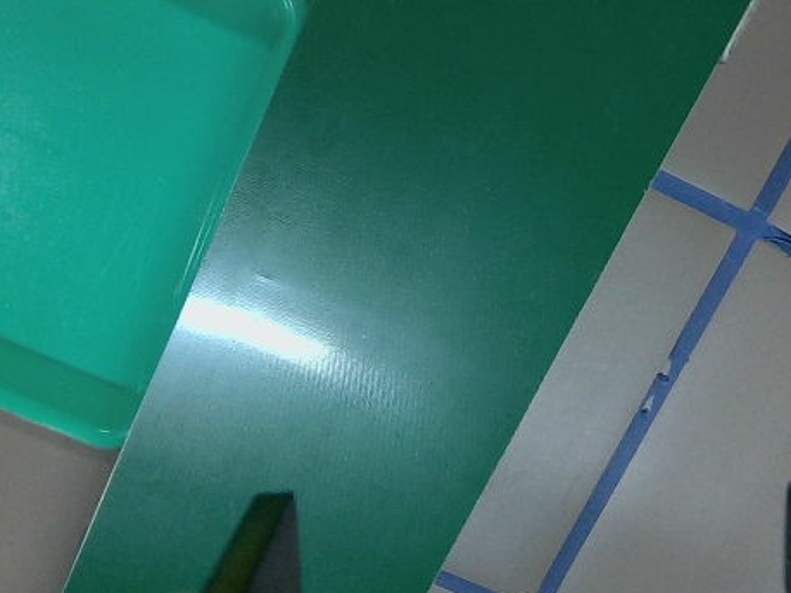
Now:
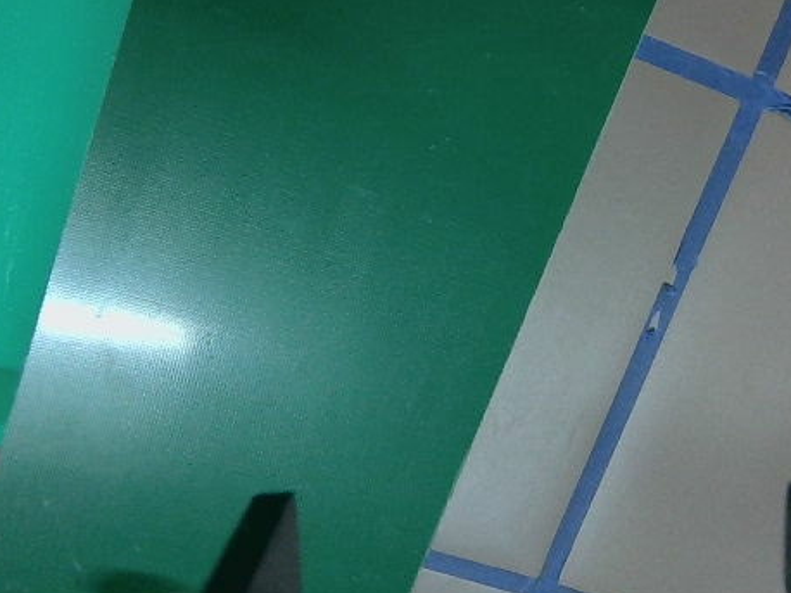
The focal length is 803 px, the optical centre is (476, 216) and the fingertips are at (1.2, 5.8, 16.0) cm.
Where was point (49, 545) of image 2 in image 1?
[150, 535]
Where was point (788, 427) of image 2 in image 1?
[757, 506]
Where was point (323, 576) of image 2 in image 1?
[353, 578]
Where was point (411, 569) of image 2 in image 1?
[429, 576]
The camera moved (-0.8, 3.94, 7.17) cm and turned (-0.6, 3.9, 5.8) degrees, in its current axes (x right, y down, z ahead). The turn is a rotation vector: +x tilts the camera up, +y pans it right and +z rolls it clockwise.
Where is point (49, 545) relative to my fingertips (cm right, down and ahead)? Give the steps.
Same point in image 1: (150, 535)
Lens distortion: small
Corrected for the turn = (150, 535) rotated by (0.6, -3.9, -5.8) degrees = (121, 569)
Parallax in x = 121 - 49 = 72 px
Pixels from centre = 121 - 476 = -355 px
Depth = (focal length · move right - pixels from centre · move ahead) / parallax = (803 · (-0.8) - (-355) · 7.17) / 72 = (-642.4 - (-2545.35)) / 72 = 1902.95 / 72 = 26.4 cm
Right of the camera = (x - centre x) · depth / focal length = (49 - 476) · 26.4 / 803 = -14.0 cm
Down from the camera = (y - centre y) · depth / focal length = (545 - 216) · 26.4 / 803 = 10.8 cm
From the fingertips = (right, down, depth) - fingertips = (-14.0, 10.8, 26.4) - (1.2, 5.8, 16.0) = (-15.2, 5.0, 10.4) cm
Between the fingers? no
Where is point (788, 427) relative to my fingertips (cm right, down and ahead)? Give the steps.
Same point in image 1: (757, 506)
Lens distortion: small
Corrected for the turn = (757, 506) rotated by (0.6, -3.9, -5.8) degrees = (723, 464)
Parallax in x = 723 - 788 = -65 px
Pixels from centre = 723 - 476 = 247 px
Depth = (focal length · move right - pixels from centre · move ahead) / parallax = (803 · (-0.8) - 247 · 7.17) / (-65) = (-642.4 - 1770.99) / (-65) = -2413.39 / (-65) = 37.1 cm
Right of the camera = (x - centre x) · depth / focal length = (788 - 476) · 37.1 / 803 = 14.4 cm
Down from the camera = (y - centre y) · depth / focal length = (427 - 216) · 37.1 / 803 = 9.7 cm
From the fingertips = (right, down, depth) - fingertips = (14.4, 9.7, 37.1) - (1.2, 5.8, 16.0) = (13.2, 3.9, 21.1) cm
Between the fingers? no
